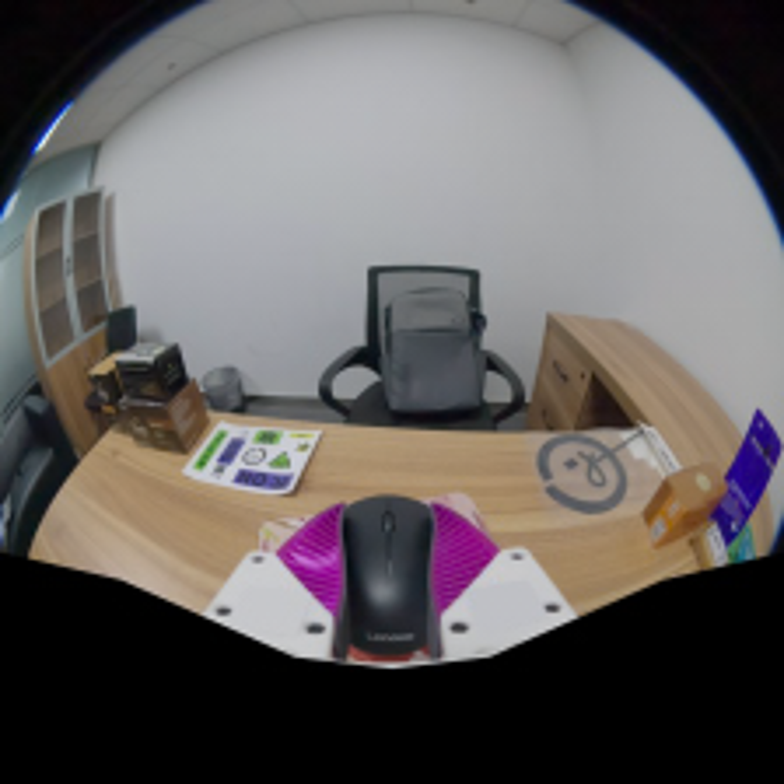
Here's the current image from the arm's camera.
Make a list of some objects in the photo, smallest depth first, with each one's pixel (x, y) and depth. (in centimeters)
1. black box: [155, 372]; 34.7 cm
2. brown cardboard box: [173, 425]; 38.6 cm
3. white sticker sheet: [271, 460]; 41.9 cm
4. gray backpack: [432, 358]; 96.4 cm
5. black office chair: [369, 407]; 101.9 cm
6. gray trash bin: [222, 390]; 168.3 cm

